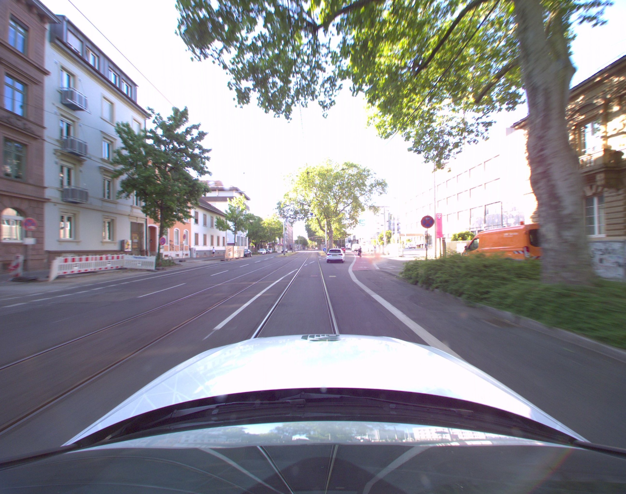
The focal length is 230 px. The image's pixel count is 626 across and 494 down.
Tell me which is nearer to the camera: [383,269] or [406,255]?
[383,269]

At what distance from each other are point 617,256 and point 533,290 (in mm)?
8216

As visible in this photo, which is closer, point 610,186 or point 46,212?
point 610,186

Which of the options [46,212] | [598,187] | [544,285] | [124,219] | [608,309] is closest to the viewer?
[608,309]

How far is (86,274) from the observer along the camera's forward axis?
14.2 meters

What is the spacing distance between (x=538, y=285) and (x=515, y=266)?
6.93 ft

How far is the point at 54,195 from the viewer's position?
1561cm

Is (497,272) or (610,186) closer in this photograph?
(497,272)

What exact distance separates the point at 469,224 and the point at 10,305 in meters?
66.8

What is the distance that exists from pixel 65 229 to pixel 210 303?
18084mm

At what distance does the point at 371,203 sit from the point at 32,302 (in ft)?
164

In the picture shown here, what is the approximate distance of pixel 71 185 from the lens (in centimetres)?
1704

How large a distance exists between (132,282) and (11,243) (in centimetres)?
888

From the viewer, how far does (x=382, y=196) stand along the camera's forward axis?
51.1 metres

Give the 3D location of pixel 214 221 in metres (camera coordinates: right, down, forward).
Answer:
(-18.47, -4.25, 41.97)

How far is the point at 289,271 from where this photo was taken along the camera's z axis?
15.6 m

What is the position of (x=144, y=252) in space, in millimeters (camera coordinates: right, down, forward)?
(-17730, 727, 24002)

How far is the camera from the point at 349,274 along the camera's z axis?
42.8 feet

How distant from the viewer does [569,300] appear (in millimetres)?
4157

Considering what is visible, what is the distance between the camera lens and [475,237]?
1439 cm

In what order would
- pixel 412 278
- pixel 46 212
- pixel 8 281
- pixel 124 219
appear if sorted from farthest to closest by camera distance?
pixel 124 219
pixel 46 212
pixel 8 281
pixel 412 278

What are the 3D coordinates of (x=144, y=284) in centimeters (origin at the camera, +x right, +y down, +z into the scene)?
(-799, 178, 1084)

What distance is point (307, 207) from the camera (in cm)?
6020
